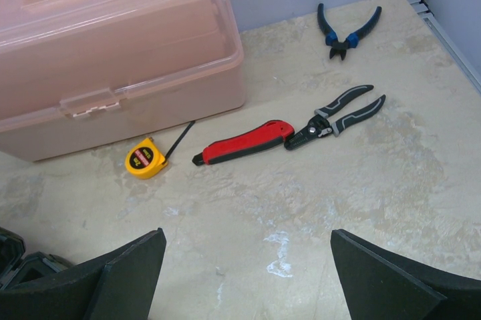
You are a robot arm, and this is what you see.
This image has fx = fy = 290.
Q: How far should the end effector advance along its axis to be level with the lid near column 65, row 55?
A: 25.7 cm
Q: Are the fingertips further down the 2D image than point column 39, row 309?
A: no
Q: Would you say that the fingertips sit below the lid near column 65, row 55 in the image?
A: yes
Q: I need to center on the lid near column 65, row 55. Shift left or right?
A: left
